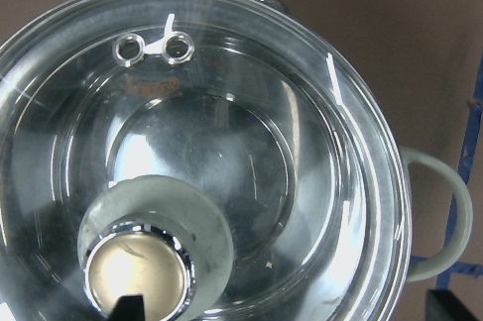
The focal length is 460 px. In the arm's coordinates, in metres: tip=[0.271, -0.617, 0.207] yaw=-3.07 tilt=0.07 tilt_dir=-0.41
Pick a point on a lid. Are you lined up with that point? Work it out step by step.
Lid: pixel (165, 138)
Going straight down, the gripper lands at: (280, 199)
Gap right in the image: about -0.079 m
Gap up in the image: about 0.045 m
Image right, in the arm's axes = (cos(yaw), sin(yaw)) = (cos(-3.07), sin(-3.07)) = (-0.997, -0.072)
Image up, in the arm's axes = (-sin(yaw), cos(yaw)) = (0.072, -0.997)
Move = gap right * image right + gap up * image up = -0.079 * (-0.997, -0.072) + 0.045 * (0.072, -0.997) = (0.082, -0.039) m
Goal = tip + move = (0.271, -0.617) + (0.082, -0.039) = (0.353, -0.656) m
Distance to move = sqrt(0.082^2 + (-0.039)^2) = 0.091 m
Lined up (within 0.02 m)? 0.091 >= 0.02, so no
